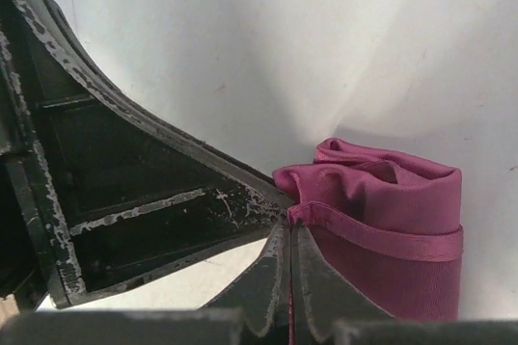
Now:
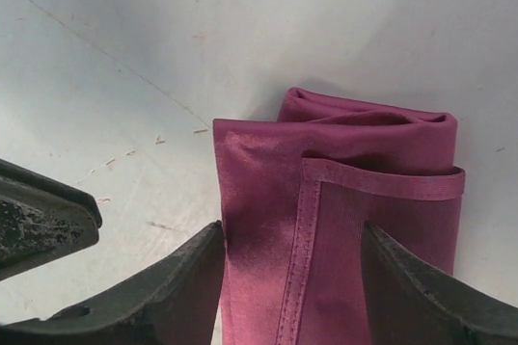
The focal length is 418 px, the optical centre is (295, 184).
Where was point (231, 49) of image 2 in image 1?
[250, 96]
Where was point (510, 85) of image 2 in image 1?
[515, 98]
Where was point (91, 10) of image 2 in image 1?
[148, 78]
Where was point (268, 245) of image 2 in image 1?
hidden
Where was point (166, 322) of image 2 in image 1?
on the gripper
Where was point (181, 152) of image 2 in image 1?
hidden
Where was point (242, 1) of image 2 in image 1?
[257, 54]
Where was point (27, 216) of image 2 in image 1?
moved
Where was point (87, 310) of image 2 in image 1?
on the gripper
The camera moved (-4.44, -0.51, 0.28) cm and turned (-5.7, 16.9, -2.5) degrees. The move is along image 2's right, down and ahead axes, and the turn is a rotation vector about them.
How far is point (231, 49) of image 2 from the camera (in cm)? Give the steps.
In image 1: (250, 96)
Lens distortion: small
With the camera's turn undone = (250, 96) rotated by (5.7, -16.9, 2.5) degrees = (119, 37)
Parallax in x = 119 - 231 = -112 px
Pixels from centre = 119 - 295 = -176 px
Depth = (focal length · move right - pixels from centre · move ahead) / parallax = (418 · (-4.44) - (-176) · 0.28) / (-112) = (-1855.92 - (-49.28)) / (-112) = -1806.64 / (-112) = 16.1 cm
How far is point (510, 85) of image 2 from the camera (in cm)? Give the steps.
In image 1: (515, 98)
Lens distortion: small
With the camera's turn undone = (515, 98) rotated by (5.7, -16.9, 2.5) degrees = (382, 71)
Parallax in x = 382 - 510 = -128 px
Pixels from centre = 382 - 295 = 87 px
Depth = (focal length · move right - pixels from centre · move ahead) / parallax = (418 · (-4.44) - 87 · 0.28) / (-128) = (-1855.92 - 24.36) / (-128) = -1880.28 / (-128) = 14.7 cm
